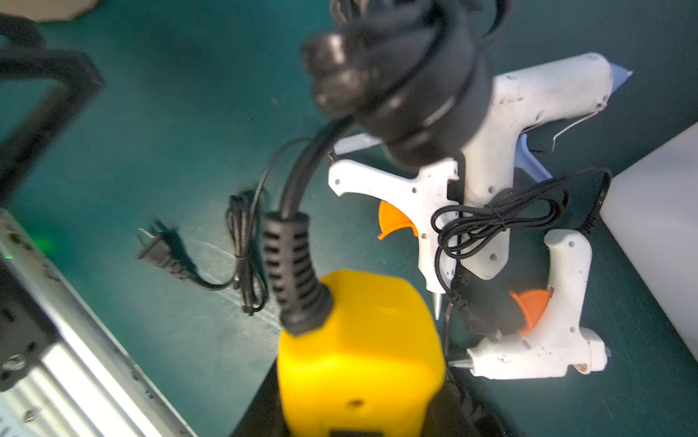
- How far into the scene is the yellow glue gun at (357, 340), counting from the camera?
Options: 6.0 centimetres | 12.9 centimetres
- 6.0 centimetres
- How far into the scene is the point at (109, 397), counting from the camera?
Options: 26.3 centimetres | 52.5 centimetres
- 26.3 centimetres
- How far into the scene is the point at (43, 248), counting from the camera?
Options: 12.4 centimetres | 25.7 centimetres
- 25.7 centimetres
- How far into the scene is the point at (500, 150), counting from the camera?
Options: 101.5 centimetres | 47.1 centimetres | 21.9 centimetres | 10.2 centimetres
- 21.9 centimetres
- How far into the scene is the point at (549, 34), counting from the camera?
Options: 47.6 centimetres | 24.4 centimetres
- 24.4 centimetres
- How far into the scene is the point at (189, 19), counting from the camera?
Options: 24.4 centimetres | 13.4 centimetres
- 24.4 centimetres
